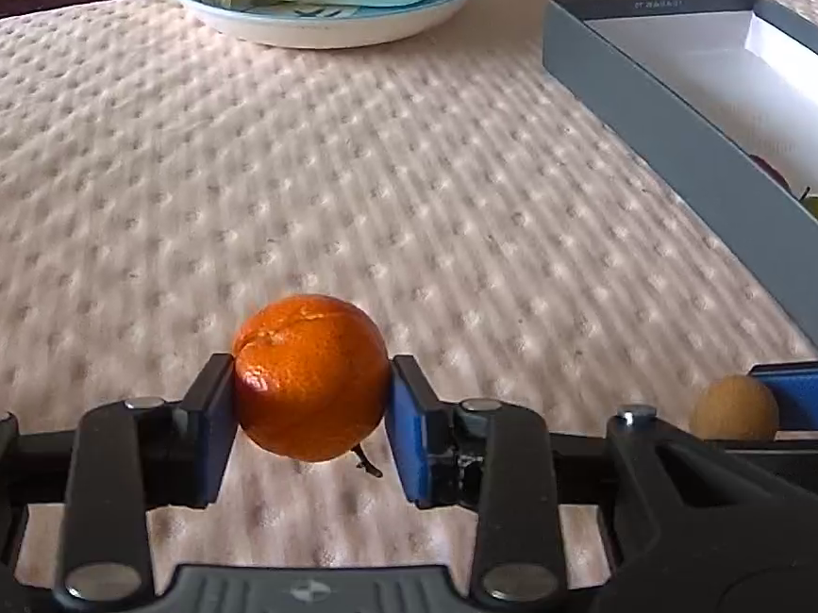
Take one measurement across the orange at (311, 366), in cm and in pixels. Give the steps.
True size ≈ 3.7 cm
Edge pixels: (306, 295), (318, 460)
Apparent size = √((318 − 306)² + (460 − 295)²) = 165 px
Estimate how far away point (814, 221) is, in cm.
20.0
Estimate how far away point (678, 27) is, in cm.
39.0
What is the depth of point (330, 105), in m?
0.354
